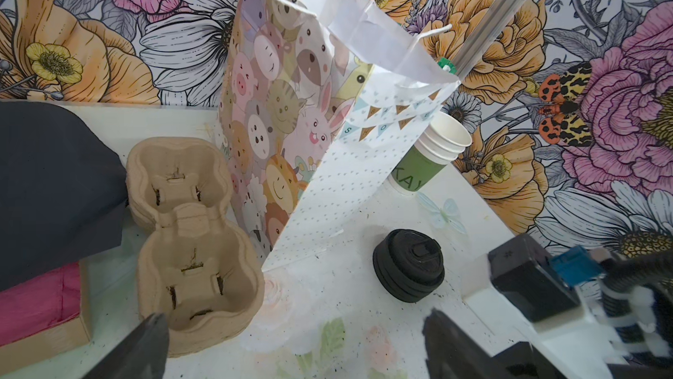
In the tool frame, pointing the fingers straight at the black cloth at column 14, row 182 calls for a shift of 266 mm to the left and 47 mm down.
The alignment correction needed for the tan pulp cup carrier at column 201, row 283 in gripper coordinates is 96 mm to the left and 144 mm down.
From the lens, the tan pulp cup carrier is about 294 mm away.
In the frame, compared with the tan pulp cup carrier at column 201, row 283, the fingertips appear lower.
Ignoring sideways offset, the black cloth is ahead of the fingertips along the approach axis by 179 mm.
